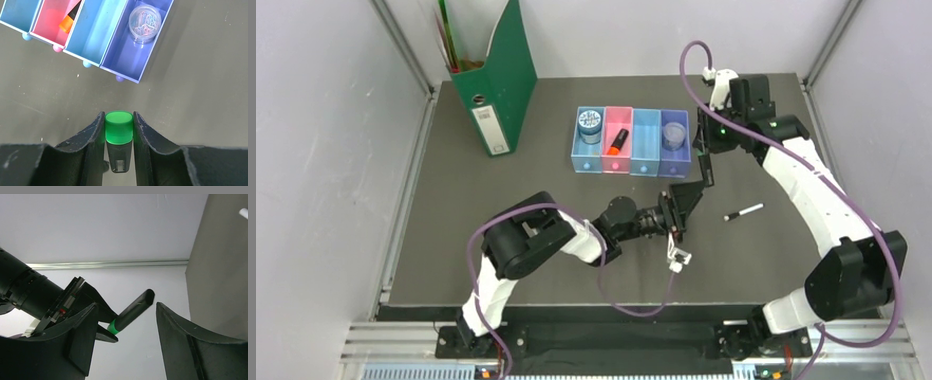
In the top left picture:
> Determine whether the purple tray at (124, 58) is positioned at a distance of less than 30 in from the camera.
yes
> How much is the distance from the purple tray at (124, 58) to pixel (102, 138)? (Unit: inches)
~10.1 in
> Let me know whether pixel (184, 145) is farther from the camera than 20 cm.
yes
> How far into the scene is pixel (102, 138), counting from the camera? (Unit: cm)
~10.4 cm
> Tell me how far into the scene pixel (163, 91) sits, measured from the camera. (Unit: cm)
~33.5 cm
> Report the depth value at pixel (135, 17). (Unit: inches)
~11.2 in
